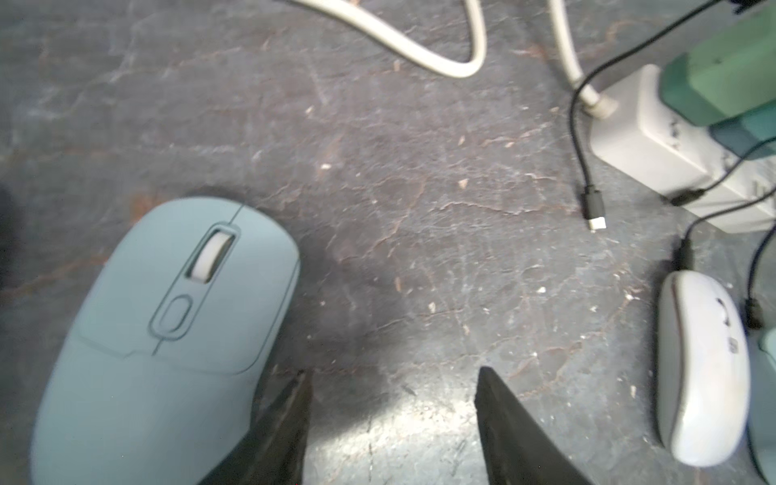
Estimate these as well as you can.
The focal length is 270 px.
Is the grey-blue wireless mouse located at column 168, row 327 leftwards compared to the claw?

yes

